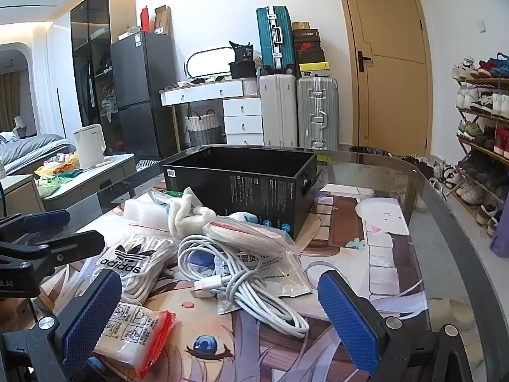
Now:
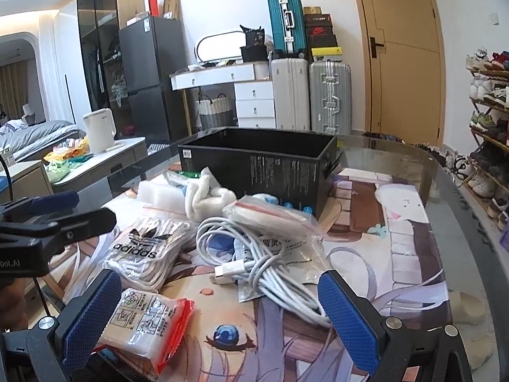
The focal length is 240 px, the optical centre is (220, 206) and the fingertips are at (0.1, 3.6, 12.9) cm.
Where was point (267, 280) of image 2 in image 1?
[242, 294]
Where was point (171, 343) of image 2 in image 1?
[153, 351]
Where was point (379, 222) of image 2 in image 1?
[358, 236]
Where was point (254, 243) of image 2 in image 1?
[231, 259]
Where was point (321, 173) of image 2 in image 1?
[298, 190]
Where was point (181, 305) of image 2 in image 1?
[162, 317]
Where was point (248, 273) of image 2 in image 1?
[225, 287]
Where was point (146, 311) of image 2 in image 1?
[130, 322]
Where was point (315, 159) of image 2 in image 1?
[291, 177]
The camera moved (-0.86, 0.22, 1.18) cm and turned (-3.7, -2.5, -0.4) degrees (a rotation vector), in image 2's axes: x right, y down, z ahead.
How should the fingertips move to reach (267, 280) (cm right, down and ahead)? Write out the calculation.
Same point in image 1: (242, 294)
Lens distortion: small
Corrected for the turn = (242, 294) rotated by (3.7, 2.5, 0.4) degrees = (251, 277)
Shift in x = 251 − 267 = -16 px
Pixels from centre = 251 − 220 = 31 px
Depth = (focal length × move right − pixels from centre × move ahead) ÷ shift = (240 × (-0.86) − 31 × 1.18) ÷ (-16) = (-206.4 − 36.58) ÷ (-16) = -242.98 ÷ (-16) = 15.2 cm
Right of the camera ≈ 3.1 cm
Down from the camera ≈ 4.9 cm
Offset = (right, down, depth) − fingertips = (3.1, 4.9, 15.2) − (0.1, 3.6, 12.9) = (3.0, 1.3, 2.3) cm
Between the fingers? no
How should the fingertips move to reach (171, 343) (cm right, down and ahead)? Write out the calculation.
Same point in image 1: (153, 351)
Lens distortion: too large to triangulate
Estimated depth ≈ 12.9 cm
Right of the camera ≈ -3.0 cm
Down from the camera ≈ 8.5 cm
Offset = (right, down, depth) − fingertips = (-3.0, 8.5, 12.9) − (0.1, 3.6, 12.9) = (-3.1, 4.9, 0.0) cm
Between the fingers? no
